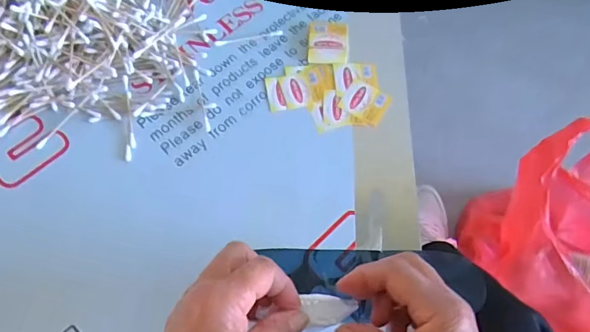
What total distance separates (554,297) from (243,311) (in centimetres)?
57.1

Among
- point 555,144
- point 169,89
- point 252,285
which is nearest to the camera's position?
point 252,285

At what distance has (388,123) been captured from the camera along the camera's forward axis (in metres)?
0.455

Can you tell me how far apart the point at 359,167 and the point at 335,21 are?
170 mm

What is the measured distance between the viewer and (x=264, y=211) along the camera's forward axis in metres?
0.418

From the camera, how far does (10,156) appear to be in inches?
17.04

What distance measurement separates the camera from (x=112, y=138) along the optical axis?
1.447 ft

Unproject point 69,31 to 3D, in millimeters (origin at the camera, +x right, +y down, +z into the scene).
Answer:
(-213, -128, 441)

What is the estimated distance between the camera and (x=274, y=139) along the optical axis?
44.8 centimetres

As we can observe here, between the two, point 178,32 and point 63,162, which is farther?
point 178,32

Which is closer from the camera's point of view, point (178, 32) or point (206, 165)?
point (206, 165)

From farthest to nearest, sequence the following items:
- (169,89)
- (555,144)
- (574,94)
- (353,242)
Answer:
(574,94), (555,144), (169,89), (353,242)

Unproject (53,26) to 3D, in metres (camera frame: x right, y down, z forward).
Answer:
(-0.226, -0.130, 0.435)

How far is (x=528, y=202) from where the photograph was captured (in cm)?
66.1

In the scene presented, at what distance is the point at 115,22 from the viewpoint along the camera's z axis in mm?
449

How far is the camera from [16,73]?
1.444ft

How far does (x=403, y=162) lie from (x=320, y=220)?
9.7 centimetres

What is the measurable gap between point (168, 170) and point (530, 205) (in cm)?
50.6

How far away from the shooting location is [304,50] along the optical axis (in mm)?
487

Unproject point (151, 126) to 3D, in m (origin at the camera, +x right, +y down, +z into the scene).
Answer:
(-0.137, -0.038, 0.447)

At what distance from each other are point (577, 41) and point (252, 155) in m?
1.065

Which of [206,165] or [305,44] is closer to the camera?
[206,165]
